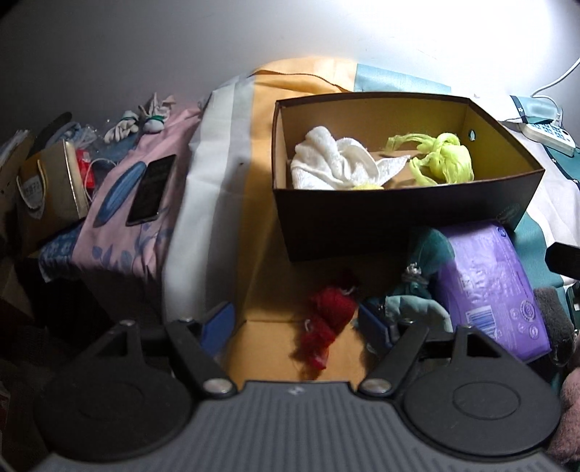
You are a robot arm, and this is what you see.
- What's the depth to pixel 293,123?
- approximately 37.9 cm
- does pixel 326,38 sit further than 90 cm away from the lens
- no
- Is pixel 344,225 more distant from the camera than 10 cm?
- yes
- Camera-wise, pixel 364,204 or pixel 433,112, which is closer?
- pixel 364,204
